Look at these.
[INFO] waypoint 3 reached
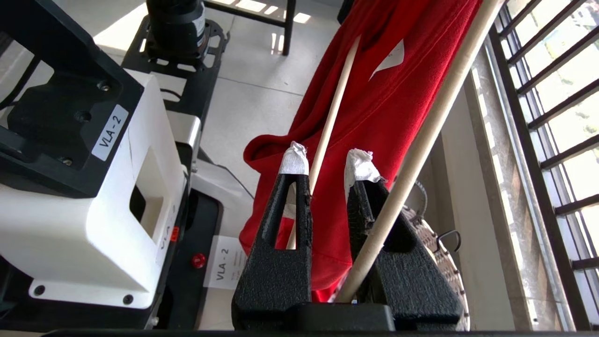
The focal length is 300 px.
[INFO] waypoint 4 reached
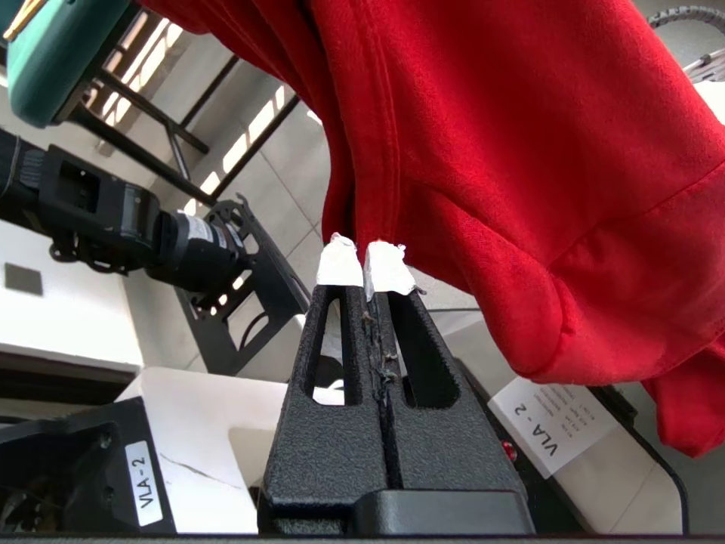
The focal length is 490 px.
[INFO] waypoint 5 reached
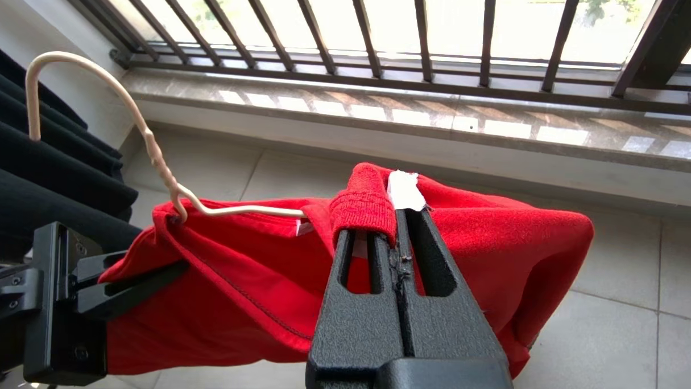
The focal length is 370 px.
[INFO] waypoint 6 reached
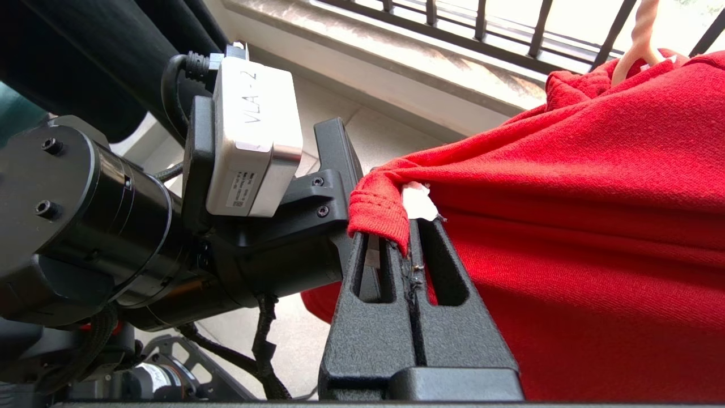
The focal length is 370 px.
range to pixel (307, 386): 37.5 inches
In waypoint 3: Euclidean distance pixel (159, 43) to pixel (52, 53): 14.3 inches
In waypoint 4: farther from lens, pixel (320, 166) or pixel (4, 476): pixel (320, 166)
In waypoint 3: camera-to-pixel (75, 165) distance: 7.0 inches
